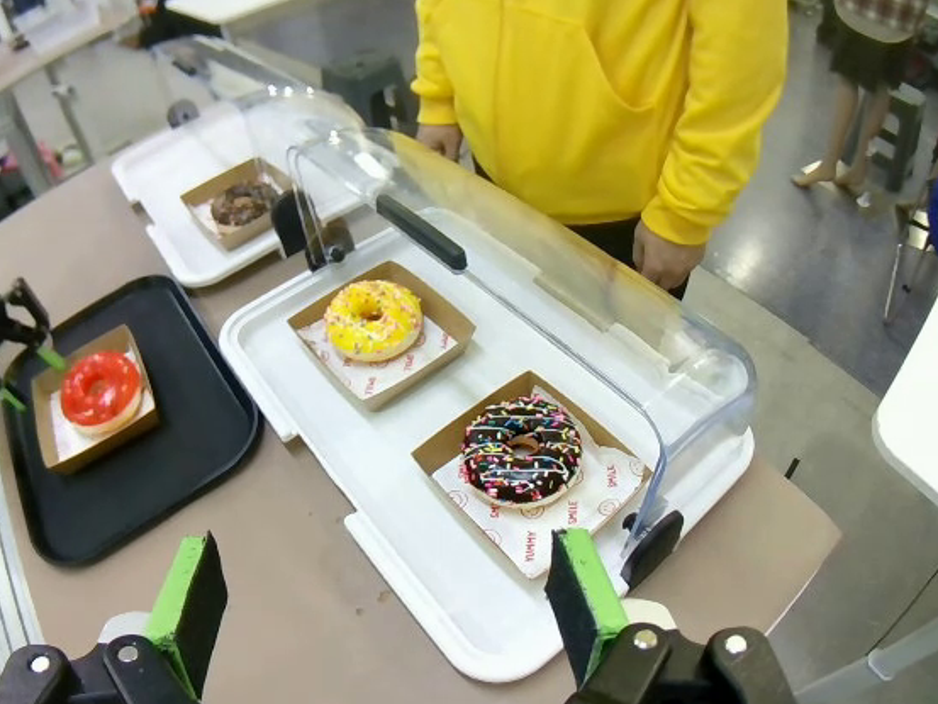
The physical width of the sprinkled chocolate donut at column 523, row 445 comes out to 9.2 centimetres.
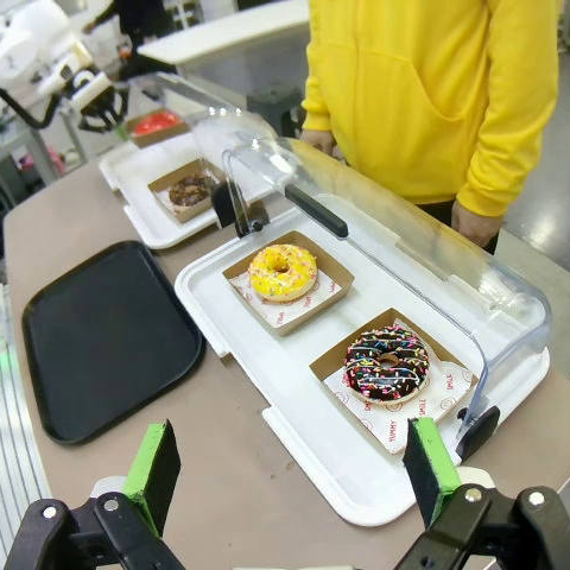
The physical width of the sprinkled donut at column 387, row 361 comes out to 9.0 centimetres.
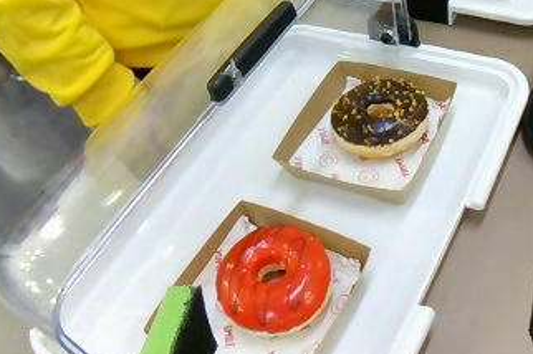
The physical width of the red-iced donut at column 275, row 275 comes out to 8.7 centimetres.
